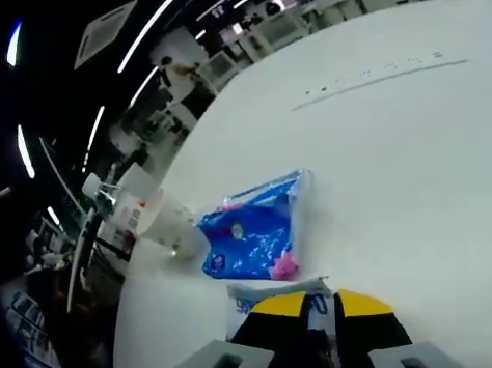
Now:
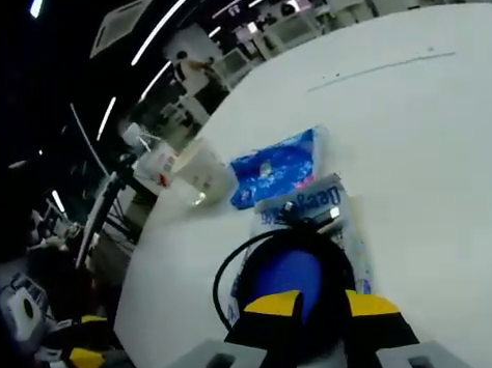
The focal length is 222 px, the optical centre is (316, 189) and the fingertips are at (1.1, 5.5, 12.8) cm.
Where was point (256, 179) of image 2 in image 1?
[229, 242]
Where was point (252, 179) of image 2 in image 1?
[224, 242]
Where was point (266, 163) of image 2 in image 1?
[237, 225]
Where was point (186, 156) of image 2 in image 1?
[151, 209]
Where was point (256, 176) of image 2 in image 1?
[229, 238]
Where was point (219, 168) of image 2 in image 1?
[187, 226]
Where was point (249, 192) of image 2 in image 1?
[222, 258]
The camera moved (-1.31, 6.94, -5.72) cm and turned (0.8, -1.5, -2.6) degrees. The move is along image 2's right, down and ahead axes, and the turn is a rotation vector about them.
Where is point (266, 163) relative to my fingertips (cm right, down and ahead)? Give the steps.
In image 1: (237, 225)
Lens distortion: small
Corrected for the turn = (237, 225) rotated by (-0.8, 1.5, 2.6) degrees = (242, 224)
Parallax in y = 224 - 163 = 61 px
Pixels from centre = 224 - 189 = 35 px
Depth = (focal length * move down - pixels from centre * move ahead) / parallax = (222 * 6.94 - 35 * (-5.72)) / 61 = (1540.68 - (-200.2)) / 61 = 1740.88 / 61 = 28.5 cm
Right of the camera ≈ -6.6 cm
Down from the camera ≈ -3.5 cm
Offset = (right, down, depth) - fingertips = (-6.6, -3.5, 28.5) - (1.1, 5.5, 12.8) = (-7.7, -9.0, 15.7) cm
Between the fingers? no
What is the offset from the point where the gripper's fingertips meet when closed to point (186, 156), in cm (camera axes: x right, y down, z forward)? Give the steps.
In image 1: (151, 209)
Lens distortion: too large to triangulate
Depth ≈ 27.5 cm
Right of the camera ≈ -18.7 cm
Down from the camera ≈ -4.9 cm
Offset = (right, down, depth) - fingertips = (-18.7, -4.9, 27.5) - (1.1, 5.5, 12.8) = (-19.8, -10.4, 14.7) cm
Between the fingers? no
